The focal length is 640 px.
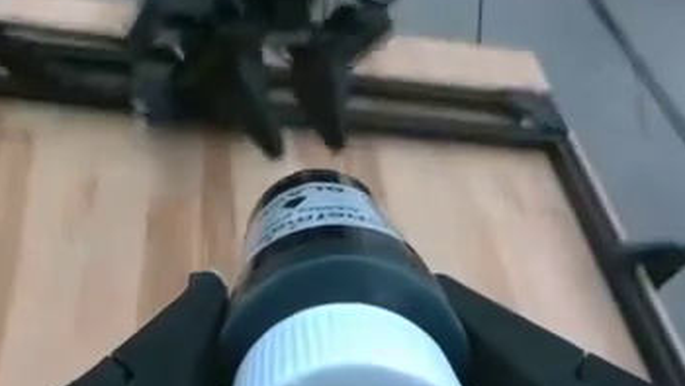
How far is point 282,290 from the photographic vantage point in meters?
0.081

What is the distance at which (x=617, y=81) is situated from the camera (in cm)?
248.0

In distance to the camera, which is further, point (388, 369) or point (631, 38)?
point (631, 38)

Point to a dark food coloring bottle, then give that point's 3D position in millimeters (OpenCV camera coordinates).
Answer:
[325, 273], at (-2, 10, 82)

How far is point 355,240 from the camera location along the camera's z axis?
9.0 centimetres

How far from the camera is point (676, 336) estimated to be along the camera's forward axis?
0.543 meters

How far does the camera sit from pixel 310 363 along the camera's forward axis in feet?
0.218

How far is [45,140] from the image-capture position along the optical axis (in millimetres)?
518

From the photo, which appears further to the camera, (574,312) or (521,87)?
(521,87)

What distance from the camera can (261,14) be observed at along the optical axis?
1.238ft

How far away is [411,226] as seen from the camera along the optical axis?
56.5 centimetres

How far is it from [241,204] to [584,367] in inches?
18.41

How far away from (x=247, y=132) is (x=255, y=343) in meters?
0.480

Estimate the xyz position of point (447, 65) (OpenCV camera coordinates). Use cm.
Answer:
(11.4, -14.2, 72.5)

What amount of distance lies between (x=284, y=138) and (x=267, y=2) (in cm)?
21.5

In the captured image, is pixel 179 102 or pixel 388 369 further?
pixel 179 102

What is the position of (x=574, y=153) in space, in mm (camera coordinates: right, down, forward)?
(229, -39, 667)

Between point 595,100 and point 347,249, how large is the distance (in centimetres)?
245.8
